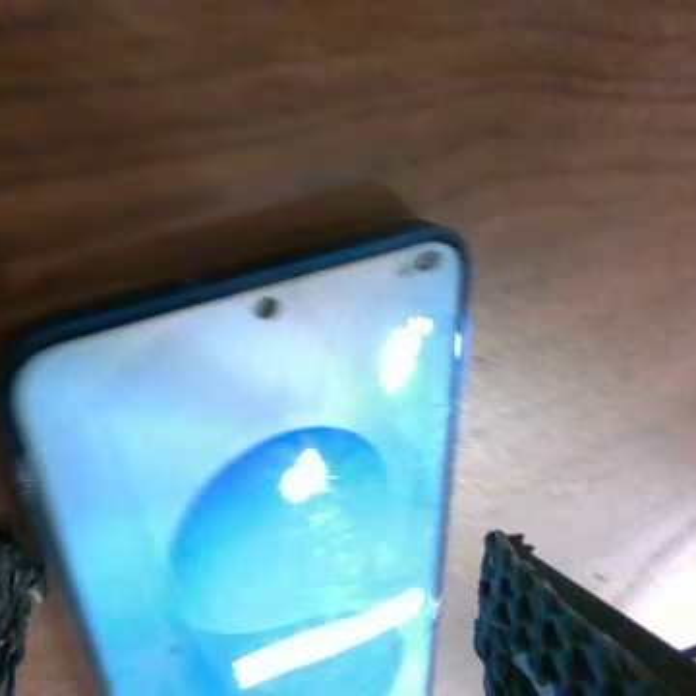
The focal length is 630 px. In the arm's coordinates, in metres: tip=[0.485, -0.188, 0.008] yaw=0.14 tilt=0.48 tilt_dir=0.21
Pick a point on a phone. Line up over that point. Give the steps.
Phone: pixel (231, 412)
Where the gripper would land: (226, 525)
Gap right in the image ≈ 0.001 m
Gap up in the image ≈ 0.022 m
Image right, in the arm's axes = (cos(yaw), sin(yaw)) = (cos(0.14), sin(0.14)) = (0.990, 0.140)
Image up, in the arm's axes = (-sin(yaw), cos(yaw)) = (-0.140, 0.990)
Move = gap right × image right + gap up × image up = 0.001 × (0.990, 0.140) + 0.022 × (-0.140, 0.990) = (-0.002, 0.022) m
New position = tip + move = (0.485, -0.188) + (-0.002, 0.022) = (0.483, -0.166) m
Length of the move = √((-0.002)² + 0.022²) = 0.022 m
Lined up to begin with (within 0.02 m)? 0.022 ≥ 0.02, so no
